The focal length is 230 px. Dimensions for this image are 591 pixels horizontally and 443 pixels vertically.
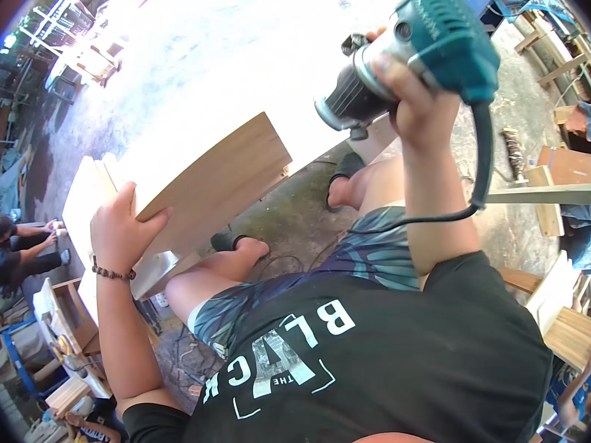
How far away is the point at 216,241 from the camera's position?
1001 mm

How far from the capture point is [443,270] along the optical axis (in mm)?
245

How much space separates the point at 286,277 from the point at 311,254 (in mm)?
519

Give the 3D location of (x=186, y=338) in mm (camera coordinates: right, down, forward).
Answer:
(-663, 697, 1125)

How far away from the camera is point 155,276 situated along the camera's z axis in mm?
563

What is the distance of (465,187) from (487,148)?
1.12m

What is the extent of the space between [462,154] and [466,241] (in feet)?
3.28

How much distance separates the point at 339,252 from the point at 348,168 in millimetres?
518

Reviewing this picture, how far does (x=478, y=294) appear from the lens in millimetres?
171

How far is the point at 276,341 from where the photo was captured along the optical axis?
25.4cm

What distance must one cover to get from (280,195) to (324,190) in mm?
197

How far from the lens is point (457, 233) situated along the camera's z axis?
9.47 inches

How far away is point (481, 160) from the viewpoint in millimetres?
112

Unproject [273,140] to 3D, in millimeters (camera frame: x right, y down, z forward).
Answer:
(-33, -121, 325)

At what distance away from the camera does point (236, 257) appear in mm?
793

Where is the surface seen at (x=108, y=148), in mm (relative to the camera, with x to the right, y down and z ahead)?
(-1353, -537, 1164)

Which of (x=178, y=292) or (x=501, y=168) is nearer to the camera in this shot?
(x=178, y=292)

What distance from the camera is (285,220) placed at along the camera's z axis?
3.418 feet

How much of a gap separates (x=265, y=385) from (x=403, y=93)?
30.1 cm
